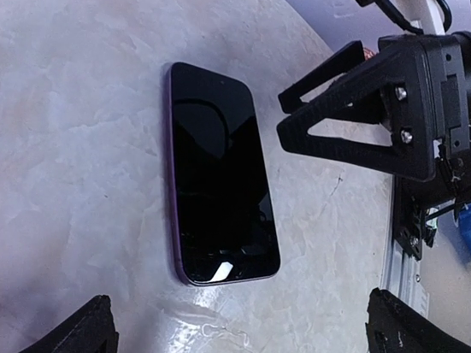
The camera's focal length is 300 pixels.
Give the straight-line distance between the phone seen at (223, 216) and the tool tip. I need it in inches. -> 3.3 in
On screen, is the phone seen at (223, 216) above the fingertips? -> yes
